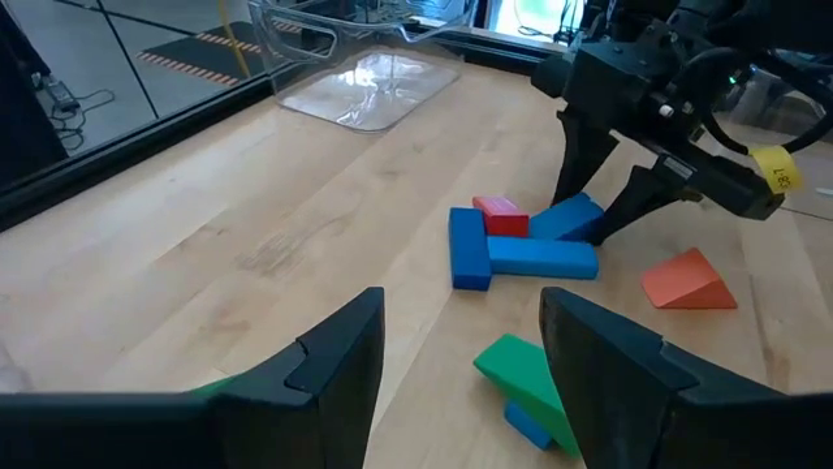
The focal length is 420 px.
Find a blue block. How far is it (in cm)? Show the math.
Position in the image: (466, 226)
Opposite edges: (451, 250), (486, 247)
Size in pixels = sqrt((486 - 451)^2 + (250 - 247)^2) = 35 px
True size ≈ 2.5 cm
Depth = focal length * true size / size in pixels = 420 * 2.5 / 35 = 30.0 cm
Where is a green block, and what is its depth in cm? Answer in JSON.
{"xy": [510, 362], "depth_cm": 21.5}
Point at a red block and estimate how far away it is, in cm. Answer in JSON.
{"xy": [508, 220], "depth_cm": 30.5}
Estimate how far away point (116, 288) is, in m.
0.263
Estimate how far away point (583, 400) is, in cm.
8.2
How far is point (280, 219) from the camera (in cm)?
32.4
